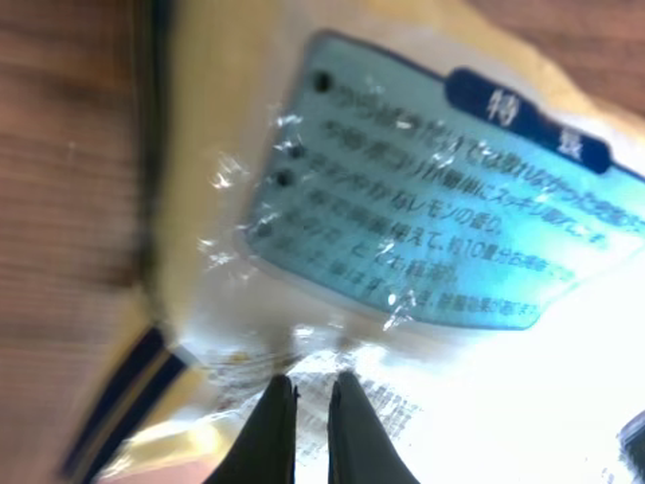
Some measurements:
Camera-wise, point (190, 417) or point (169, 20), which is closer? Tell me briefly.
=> The closer one is point (169, 20).
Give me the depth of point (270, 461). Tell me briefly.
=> It's about 6.1 centimeters away.
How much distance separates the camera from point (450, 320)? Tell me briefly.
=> It's 12.8 centimeters away.
